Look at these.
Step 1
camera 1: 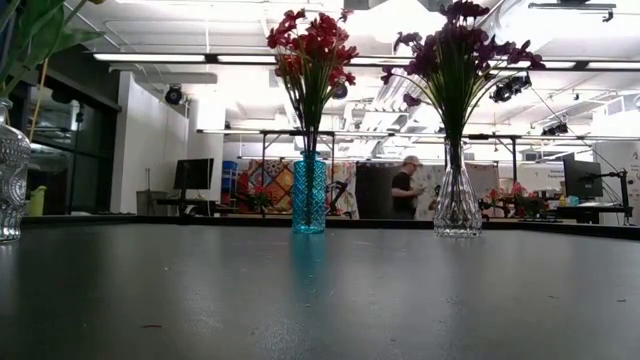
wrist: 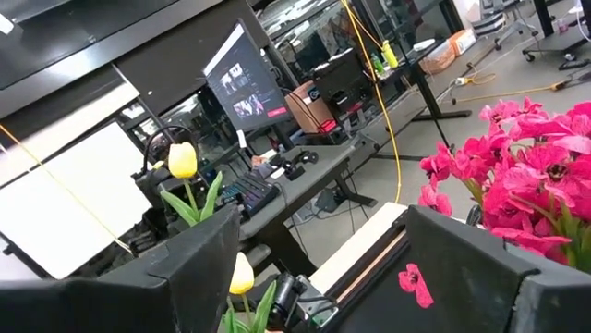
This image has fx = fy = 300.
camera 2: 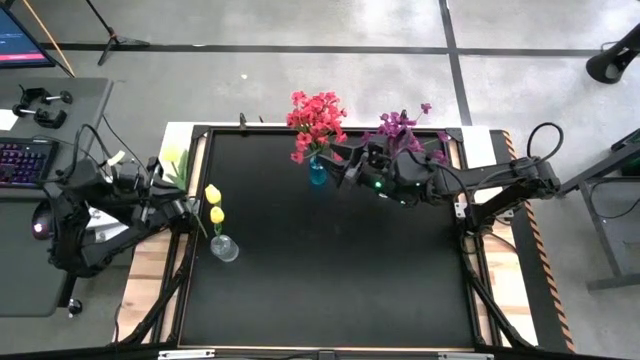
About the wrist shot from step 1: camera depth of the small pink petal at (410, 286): 0.23 meters
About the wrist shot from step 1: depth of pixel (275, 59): 3.51 meters
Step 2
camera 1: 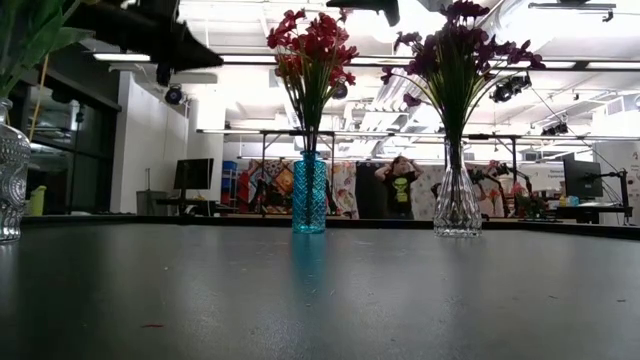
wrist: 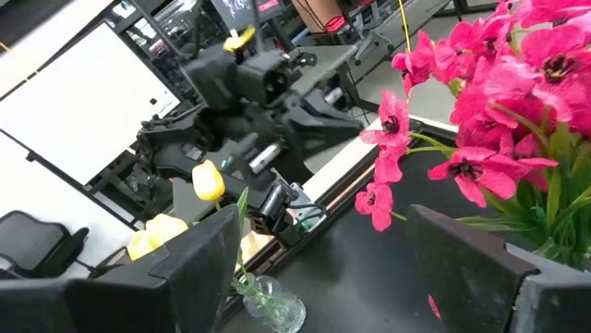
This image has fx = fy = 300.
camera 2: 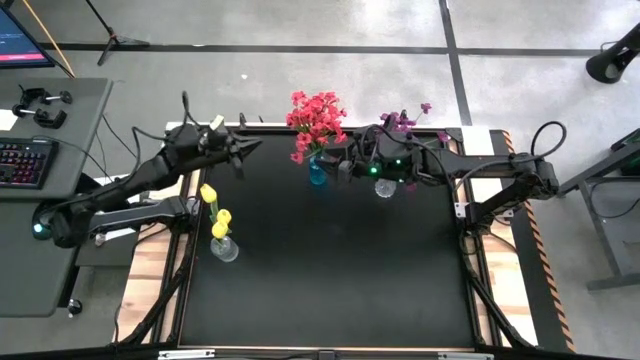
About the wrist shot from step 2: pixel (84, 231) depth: 2.84 meters
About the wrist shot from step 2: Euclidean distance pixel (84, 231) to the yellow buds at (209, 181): 3.22 meters
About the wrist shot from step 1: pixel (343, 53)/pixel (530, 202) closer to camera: pixel (530, 202)
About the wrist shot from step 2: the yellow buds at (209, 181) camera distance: 0.36 meters
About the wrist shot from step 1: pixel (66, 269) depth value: 2.48 meters
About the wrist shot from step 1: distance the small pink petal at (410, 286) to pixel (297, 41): 3.86 meters
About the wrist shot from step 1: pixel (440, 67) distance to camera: 4.32 meters
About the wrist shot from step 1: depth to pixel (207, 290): 0.08 meters
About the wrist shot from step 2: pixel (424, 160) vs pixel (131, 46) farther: pixel (131, 46)
